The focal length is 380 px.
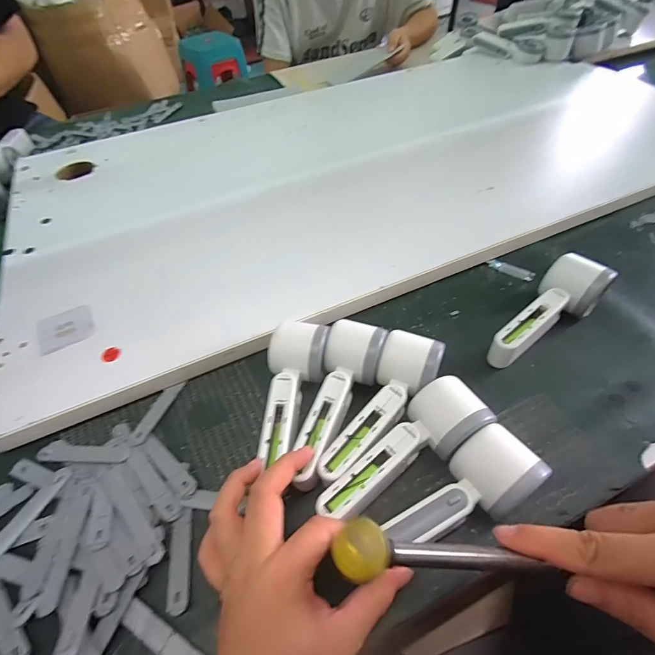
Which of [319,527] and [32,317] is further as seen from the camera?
[32,317]

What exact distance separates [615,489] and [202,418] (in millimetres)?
376

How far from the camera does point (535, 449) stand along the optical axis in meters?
0.350

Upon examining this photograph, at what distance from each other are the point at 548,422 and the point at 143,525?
1.223 ft

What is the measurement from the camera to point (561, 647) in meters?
0.394

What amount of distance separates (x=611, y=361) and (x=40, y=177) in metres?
0.876

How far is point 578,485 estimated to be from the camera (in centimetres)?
32.5

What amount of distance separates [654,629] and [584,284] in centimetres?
30.9

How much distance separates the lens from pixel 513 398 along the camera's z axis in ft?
1.254

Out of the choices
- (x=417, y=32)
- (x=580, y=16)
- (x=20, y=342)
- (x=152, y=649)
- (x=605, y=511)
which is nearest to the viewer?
(x=605, y=511)

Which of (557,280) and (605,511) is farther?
(557,280)

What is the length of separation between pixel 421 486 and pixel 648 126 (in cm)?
81.3

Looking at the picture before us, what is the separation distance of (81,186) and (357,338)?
0.564 m

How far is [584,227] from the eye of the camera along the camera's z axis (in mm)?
511

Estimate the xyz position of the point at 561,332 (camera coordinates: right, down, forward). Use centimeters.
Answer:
(26.1, 0.6, 42.6)

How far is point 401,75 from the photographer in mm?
836

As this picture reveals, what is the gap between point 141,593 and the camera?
0.286 metres

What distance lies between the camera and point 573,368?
0.401 meters

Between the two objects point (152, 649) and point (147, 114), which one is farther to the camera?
point (147, 114)

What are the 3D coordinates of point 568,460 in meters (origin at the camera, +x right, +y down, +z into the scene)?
(0.213, 0.118, 0.338)

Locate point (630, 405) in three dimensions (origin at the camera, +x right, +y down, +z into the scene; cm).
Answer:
(29.5, 7.6, 37.2)

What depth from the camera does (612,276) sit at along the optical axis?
40.4 cm

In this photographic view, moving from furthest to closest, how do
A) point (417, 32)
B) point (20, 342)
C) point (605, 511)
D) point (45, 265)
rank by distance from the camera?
point (417, 32)
point (45, 265)
point (20, 342)
point (605, 511)
